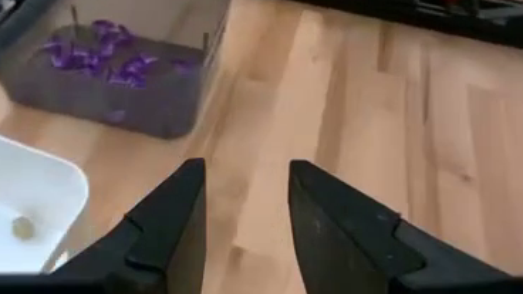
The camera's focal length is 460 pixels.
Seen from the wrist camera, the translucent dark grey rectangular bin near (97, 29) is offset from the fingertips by 4.9 inches to the left.
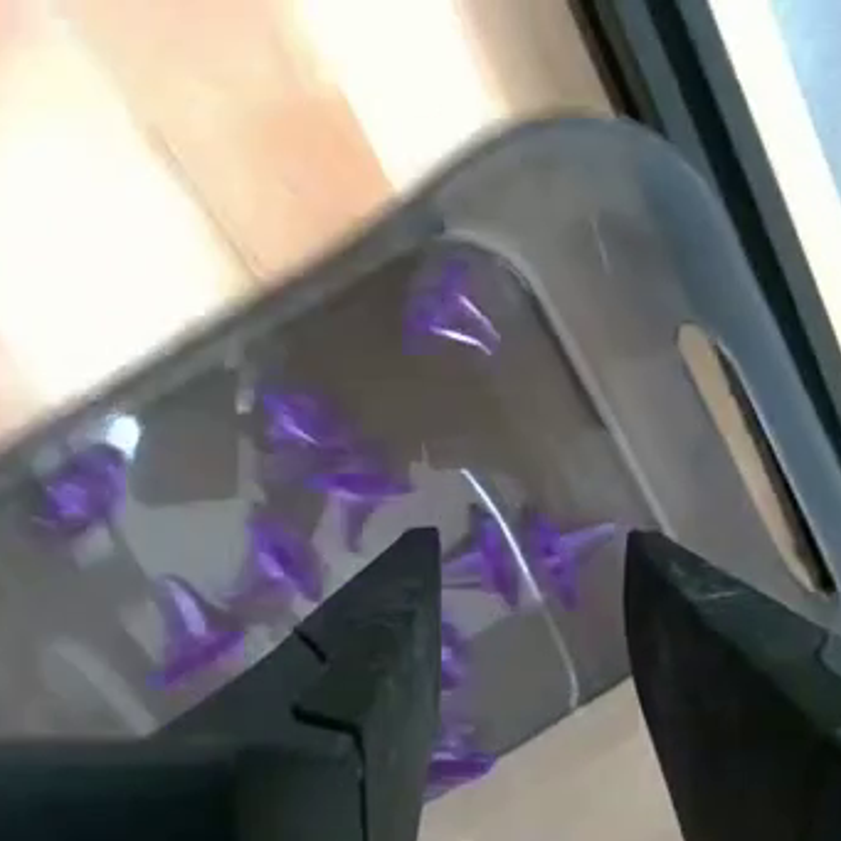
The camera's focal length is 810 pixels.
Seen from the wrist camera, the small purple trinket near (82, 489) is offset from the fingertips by 3.8 inches to the left.
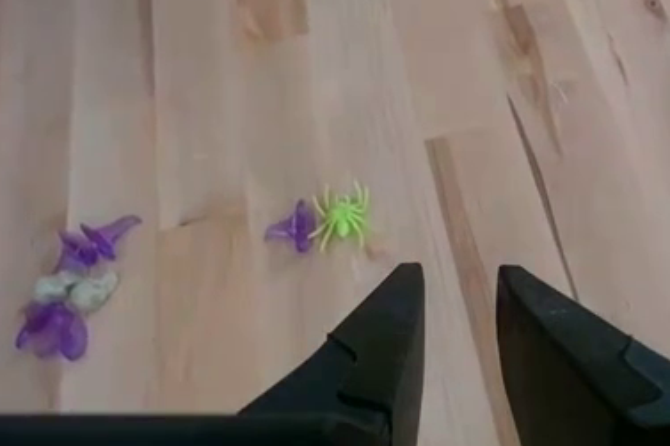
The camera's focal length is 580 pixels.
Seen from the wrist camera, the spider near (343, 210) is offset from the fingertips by 1.7 inches to the left.
